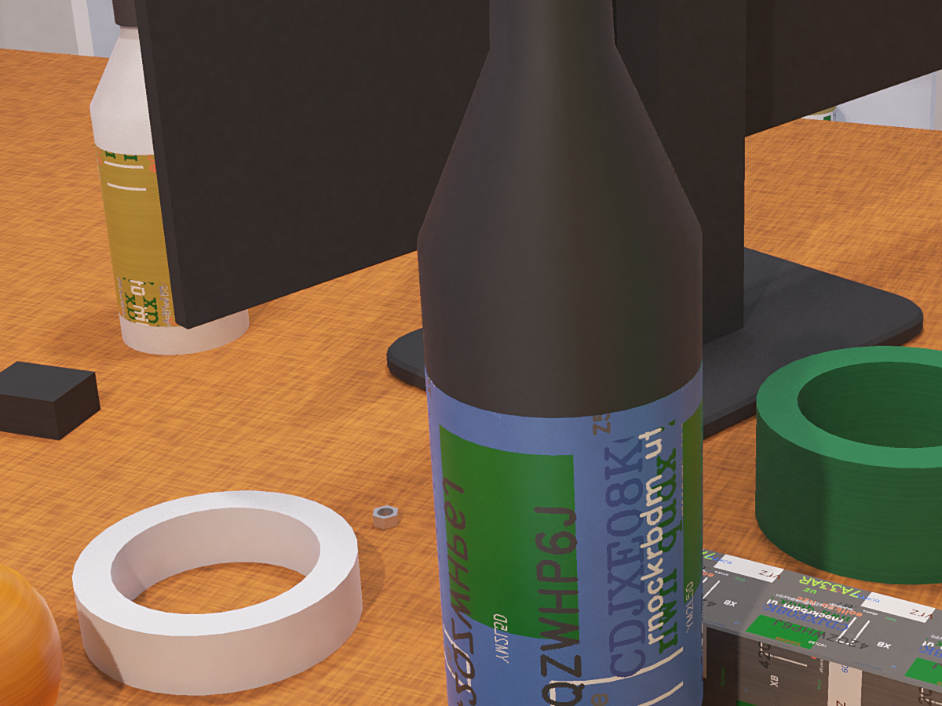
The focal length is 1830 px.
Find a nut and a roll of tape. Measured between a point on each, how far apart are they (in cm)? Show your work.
Nut: at (385, 517), depth ≈ 72.5 cm
Roll of tape: at (224, 638), depth ≈ 61.9 cm
Gap across the image ≈ 5.9 cm
Depth gap = 72.5 - 61.9 = 10.6 cm
Total distance = sqrt(gap across the image^2 + depth gap^2) = sqrt(5.9^2 + 10.6^2) = 12.1 cm
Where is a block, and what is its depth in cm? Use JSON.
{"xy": [45, 399], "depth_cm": 81.0}
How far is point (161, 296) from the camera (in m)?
0.884
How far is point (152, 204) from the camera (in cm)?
86.4
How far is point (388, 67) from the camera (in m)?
0.716
